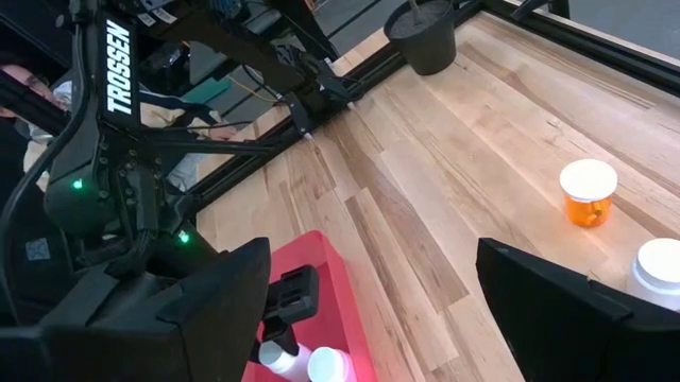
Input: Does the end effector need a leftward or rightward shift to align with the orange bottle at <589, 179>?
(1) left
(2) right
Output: (2) right
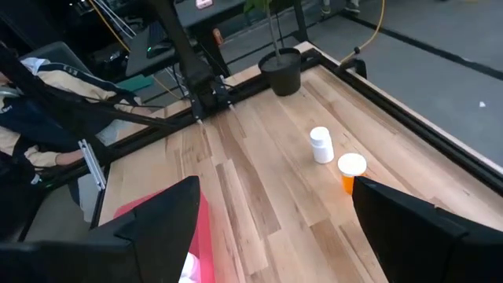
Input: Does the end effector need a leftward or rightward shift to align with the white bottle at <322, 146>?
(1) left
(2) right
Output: (2) right
